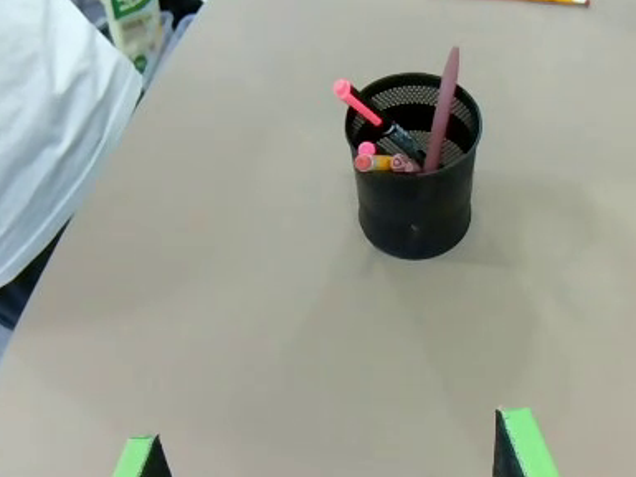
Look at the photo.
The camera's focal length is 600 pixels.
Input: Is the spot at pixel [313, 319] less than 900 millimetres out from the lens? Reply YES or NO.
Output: YES
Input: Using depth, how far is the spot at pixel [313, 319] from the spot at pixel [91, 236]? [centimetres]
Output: 20.4
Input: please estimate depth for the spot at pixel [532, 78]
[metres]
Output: 0.490
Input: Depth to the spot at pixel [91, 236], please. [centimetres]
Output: 47.3
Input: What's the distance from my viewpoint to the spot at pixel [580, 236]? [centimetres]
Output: 40.7
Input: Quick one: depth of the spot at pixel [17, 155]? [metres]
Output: 0.553
